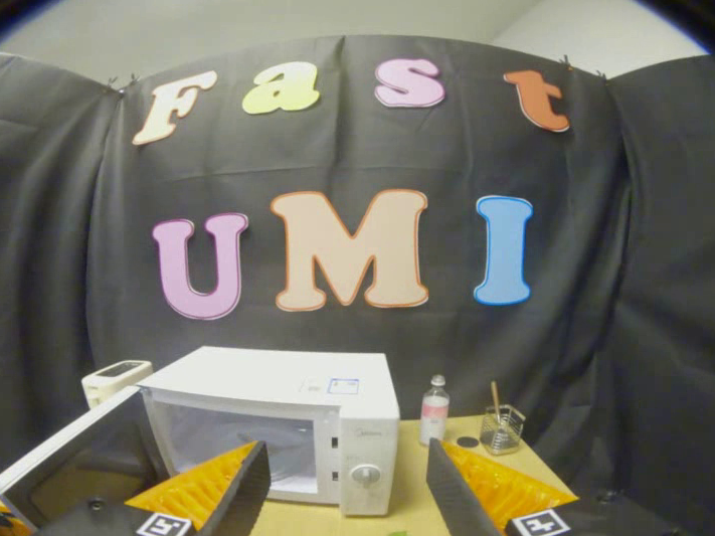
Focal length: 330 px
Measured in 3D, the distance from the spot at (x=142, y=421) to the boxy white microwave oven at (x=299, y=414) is 28 centimeters.
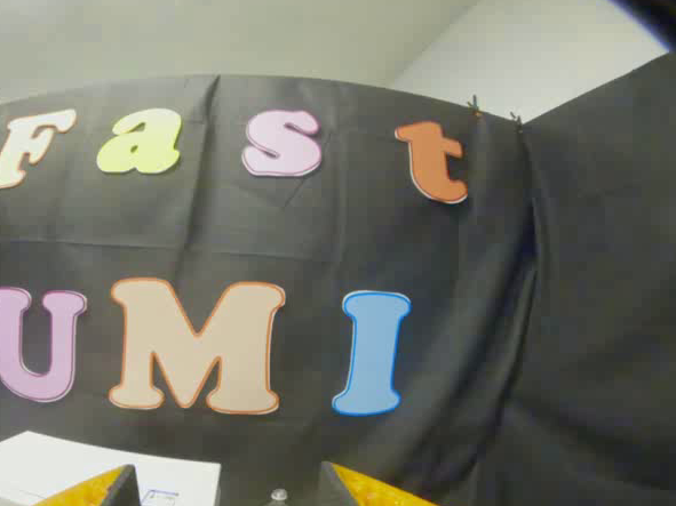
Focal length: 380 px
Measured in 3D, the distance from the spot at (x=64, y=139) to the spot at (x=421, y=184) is 96 centimeters.
